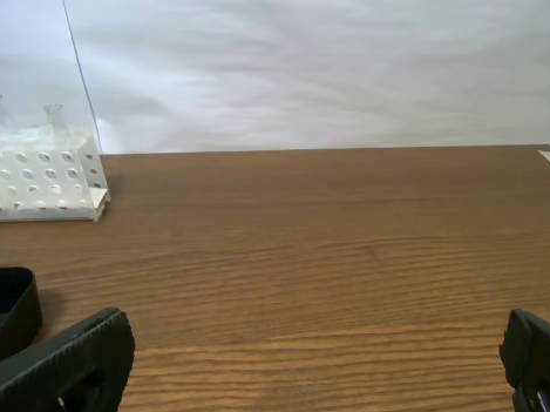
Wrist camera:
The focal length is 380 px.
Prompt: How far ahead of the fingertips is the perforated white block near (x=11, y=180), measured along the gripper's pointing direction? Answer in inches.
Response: 10.4 inches along the approach axis.

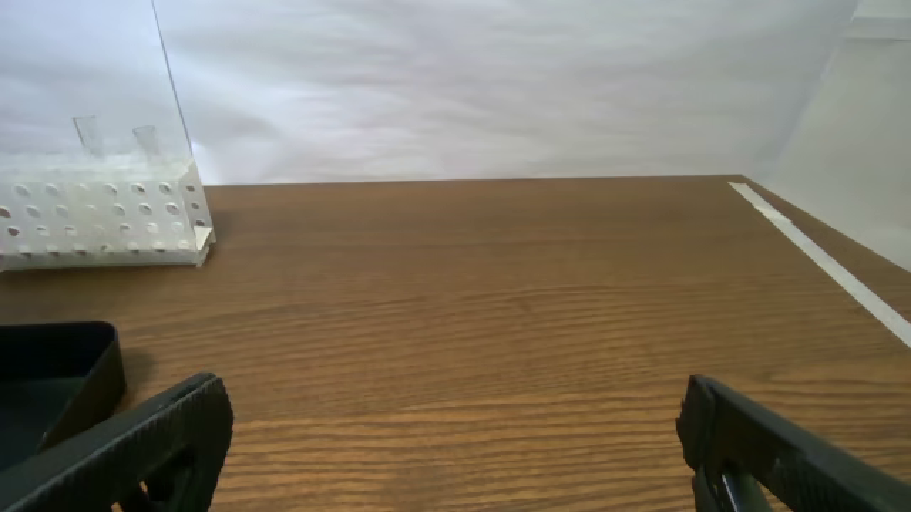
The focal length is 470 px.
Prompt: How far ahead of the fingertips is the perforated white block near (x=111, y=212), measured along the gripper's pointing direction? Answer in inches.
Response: 10.7 inches along the approach axis.

